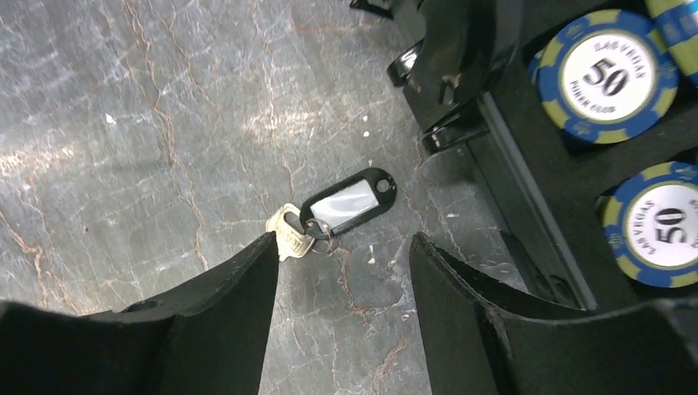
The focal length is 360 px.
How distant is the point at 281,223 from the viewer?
174 mm

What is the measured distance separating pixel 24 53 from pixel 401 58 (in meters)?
0.200

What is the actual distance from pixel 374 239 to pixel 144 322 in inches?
4.89

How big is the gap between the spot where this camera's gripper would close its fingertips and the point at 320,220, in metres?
0.024

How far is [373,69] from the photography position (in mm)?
169

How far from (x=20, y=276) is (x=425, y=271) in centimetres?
21.1

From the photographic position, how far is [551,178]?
0.108 meters

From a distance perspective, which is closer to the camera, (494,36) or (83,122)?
(494,36)

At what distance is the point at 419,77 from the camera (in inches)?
4.09

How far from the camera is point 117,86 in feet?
0.591

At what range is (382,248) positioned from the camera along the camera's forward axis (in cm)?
17.0

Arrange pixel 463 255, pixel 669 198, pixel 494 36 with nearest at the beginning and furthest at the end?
pixel 494 36
pixel 669 198
pixel 463 255

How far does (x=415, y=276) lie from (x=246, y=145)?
4.00 inches

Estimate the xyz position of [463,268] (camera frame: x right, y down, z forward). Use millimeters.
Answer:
(33, 20, 103)

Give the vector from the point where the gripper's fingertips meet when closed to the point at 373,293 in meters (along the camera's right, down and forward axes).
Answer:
(0.014, 0.029, 0.022)

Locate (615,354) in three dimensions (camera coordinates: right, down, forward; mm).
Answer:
(30, 18, 40)

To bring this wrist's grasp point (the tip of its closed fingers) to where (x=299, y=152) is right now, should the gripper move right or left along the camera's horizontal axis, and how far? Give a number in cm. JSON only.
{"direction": "left", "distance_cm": 2.2}

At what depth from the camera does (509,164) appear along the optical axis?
0.110 m

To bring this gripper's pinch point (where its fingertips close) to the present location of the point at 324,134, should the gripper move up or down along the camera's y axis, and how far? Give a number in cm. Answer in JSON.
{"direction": "up", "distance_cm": 4.8}

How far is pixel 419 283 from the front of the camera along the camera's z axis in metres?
0.128

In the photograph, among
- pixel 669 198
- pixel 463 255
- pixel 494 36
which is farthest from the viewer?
pixel 463 255

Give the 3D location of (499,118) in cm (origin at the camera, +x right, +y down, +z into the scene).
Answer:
(4.6, -2.4, 10.7)

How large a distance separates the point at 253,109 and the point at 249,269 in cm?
9.7

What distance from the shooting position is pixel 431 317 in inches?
4.31

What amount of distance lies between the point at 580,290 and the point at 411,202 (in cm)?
7.7

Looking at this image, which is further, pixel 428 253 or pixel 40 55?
pixel 40 55

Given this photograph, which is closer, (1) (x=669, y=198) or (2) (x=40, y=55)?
(1) (x=669, y=198)
